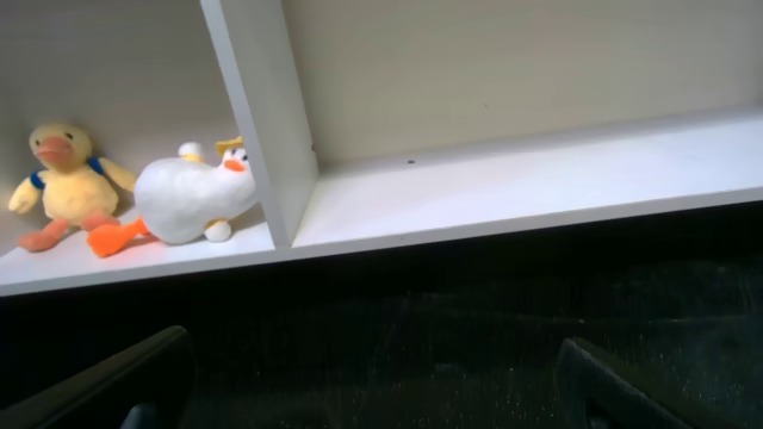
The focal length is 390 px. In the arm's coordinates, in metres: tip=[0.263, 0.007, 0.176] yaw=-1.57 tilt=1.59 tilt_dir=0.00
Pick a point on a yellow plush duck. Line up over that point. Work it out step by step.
Yellow plush duck: at (80, 198)
Where the gripper would land: below the picture
Offset right in the picture: about -0.326 m
Offset up in the picture: about 0.283 m
Picture right, in the arm's axes = (cos(yaw), sin(yaw)) = (cos(-1.57), sin(-1.57)) = (0.001, -1.000)
Picture up, in the arm's axes = (-sin(yaw), cos(yaw)) = (1.000, 0.001)
Move = offset right * picture right + offset up * picture up = -0.326 * (0.001, -1.000) + 0.283 * (1.000, 0.001) = (0.283, 0.326) m
Target = tip + move = (0.263, 0.007) + (0.283, 0.326) = (0.546, 0.333) m
Distance to move = sqrt(0.283^2 + 0.326^2) = 0.432 m
Lined up before moving (within 0.02 m)? 0.432 >= 0.02, so no
